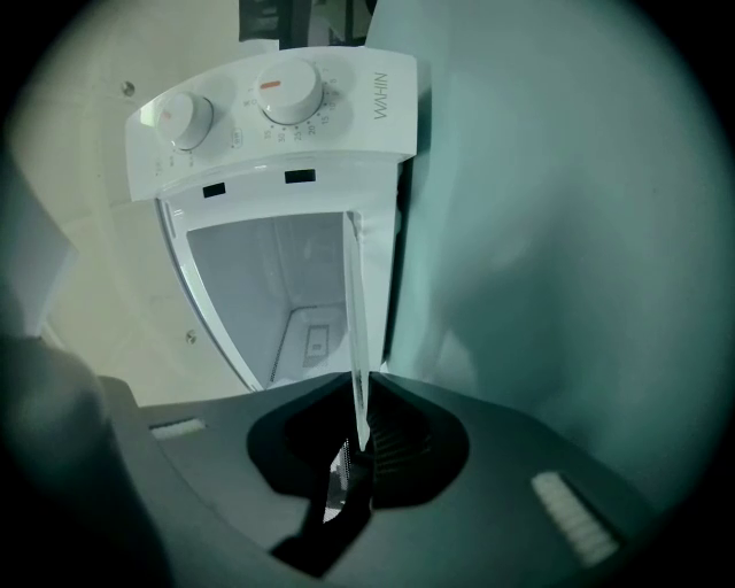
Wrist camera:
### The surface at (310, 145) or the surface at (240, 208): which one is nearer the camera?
The surface at (310, 145).

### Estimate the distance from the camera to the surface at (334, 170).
126 millimetres.

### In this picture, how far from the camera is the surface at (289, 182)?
123 millimetres.

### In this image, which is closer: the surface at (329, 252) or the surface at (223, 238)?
The surface at (223, 238).

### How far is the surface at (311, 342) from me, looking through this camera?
412 millimetres.

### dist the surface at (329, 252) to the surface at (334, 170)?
324 millimetres.

